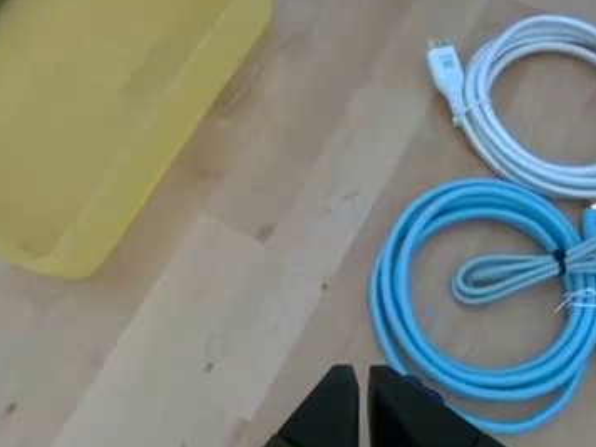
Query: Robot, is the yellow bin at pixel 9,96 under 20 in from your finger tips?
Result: Yes.
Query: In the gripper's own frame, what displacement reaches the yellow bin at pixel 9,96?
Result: 8.1 in left / 2.1 in up / 10.7 in forward.
